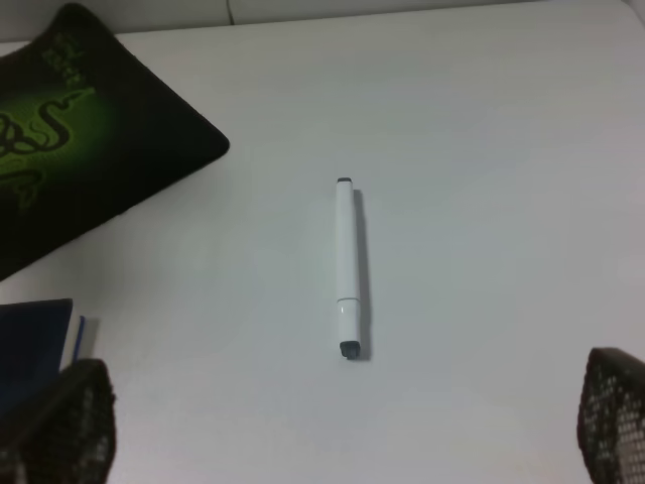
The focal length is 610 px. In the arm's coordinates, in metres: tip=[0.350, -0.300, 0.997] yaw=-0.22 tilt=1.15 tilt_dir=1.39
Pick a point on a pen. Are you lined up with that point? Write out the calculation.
Pen: at (345, 266)
Going straight down, the gripper lands: below the image
Error right in the image ≈ 0.006 m
Error up in the image ≈ 0.224 m
Image right, in the arm's axes = (cos(yaw), sin(yaw)) = (cos(-0.22), sin(-0.22)) = (0.976, -0.218)
Image up, in the arm's axes = (-sin(yaw), cos(yaw)) = (0.218, 0.976)
Move = error right × image right + error up × image up = 0.006 × (0.976, -0.218) + 0.224 × (0.218, 0.976) = (0.055, 0.217) m
New position = tip + move = (0.350, -0.300) + (0.055, 0.217) = (0.405, -0.083) m
Length of the move = √(0.055² + 0.217²) = 0.224 m
Lined up (within 0.02 m)? 0.224 ≥ 0.02, so no
